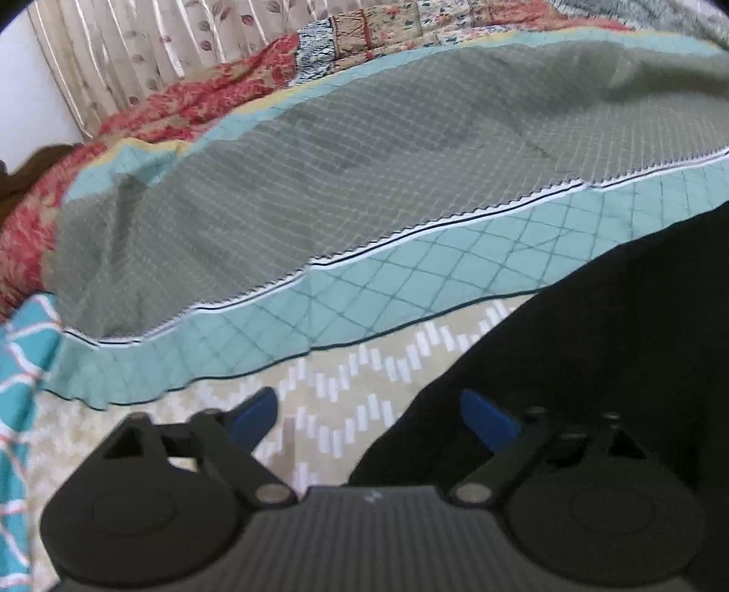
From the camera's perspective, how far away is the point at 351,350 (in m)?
0.199

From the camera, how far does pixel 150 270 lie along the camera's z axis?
1.128 feet

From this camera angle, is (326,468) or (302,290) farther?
(302,290)

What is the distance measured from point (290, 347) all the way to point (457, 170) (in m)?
0.210

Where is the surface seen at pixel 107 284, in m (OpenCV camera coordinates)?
(-0.341, -0.038, 0.344)

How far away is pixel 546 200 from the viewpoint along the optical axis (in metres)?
0.227

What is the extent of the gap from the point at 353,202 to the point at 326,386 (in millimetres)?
182

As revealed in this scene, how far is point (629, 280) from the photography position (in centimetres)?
13.4

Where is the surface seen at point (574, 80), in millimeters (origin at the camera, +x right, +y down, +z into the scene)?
(231, -266, 270)

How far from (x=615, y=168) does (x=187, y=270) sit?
0.439 metres

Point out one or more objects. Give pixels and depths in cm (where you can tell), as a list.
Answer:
- black pants (592, 364)
- quilt (319, 401): 18.2 cm

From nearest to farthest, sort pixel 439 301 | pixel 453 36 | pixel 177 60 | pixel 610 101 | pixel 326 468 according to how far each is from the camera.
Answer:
1. pixel 326 468
2. pixel 439 301
3. pixel 610 101
4. pixel 453 36
5. pixel 177 60

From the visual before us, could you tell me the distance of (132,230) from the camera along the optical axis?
36.0cm

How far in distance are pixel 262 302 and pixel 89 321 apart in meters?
0.292

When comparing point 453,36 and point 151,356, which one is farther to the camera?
point 453,36

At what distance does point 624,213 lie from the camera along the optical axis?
192 millimetres

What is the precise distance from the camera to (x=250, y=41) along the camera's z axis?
712 millimetres

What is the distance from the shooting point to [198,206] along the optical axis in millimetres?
353
